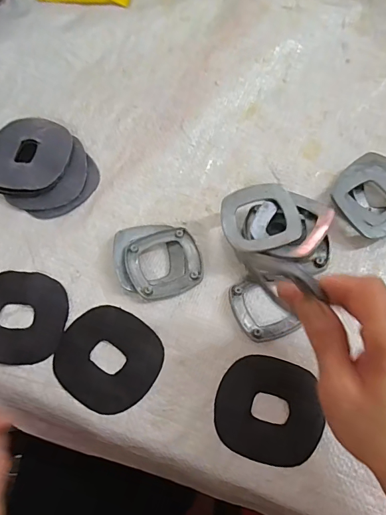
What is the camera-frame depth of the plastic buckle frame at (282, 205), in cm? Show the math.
Edge pixels: (220, 218), (301, 218)
True size across the line of sight ≈ 6.6 cm
Size in the image = 301 - 220 = 81 px
Focal length ≈ 410 px
Depth = focal length · true size / size in the image = 410 · 6.6 / 81 = 33.4 cm
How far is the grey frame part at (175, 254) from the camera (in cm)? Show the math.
Edge pixels: (114, 263), (203, 263)
True size across the line of sight ≈ 7.5 cm
Size in the image = 203 - 114 = 89 px
Depth = focal length · true size / size in the image = 410 · 7.5 / 89 = 34.6 cm
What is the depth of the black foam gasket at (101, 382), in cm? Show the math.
Edge pixels: (142, 321), (76, 400)
True size across the line of sight ≈ 8.2 cm
Size in the image = √((142 - 76)² + (400 - 321)²) = 103 px
Depth = focal length · true size / size in the image = 410 · 8.2 / 103 = 32.6 cm
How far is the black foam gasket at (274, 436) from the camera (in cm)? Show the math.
Edge pixels: (270, 356), (270, 466)
True size across the line of sight ≈ 8.4 cm
Size in the image = 466 - 356 = 110 px
Depth = focal length · true size / size in the image = 410 · 8.4 / 110 = 31.3 cm
